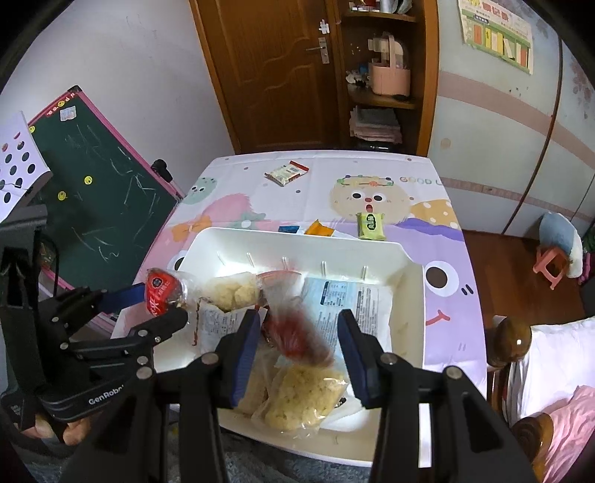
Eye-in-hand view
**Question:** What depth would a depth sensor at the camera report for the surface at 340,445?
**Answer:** 175 millimeters

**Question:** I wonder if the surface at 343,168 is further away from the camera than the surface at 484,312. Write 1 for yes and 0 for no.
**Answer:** 0

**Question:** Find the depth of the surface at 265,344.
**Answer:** 277 millimeters

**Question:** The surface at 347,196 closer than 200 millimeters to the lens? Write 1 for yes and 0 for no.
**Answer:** 0

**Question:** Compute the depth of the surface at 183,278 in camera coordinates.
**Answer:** 175 millimeters

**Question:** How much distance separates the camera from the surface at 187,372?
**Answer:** 64 millimeters

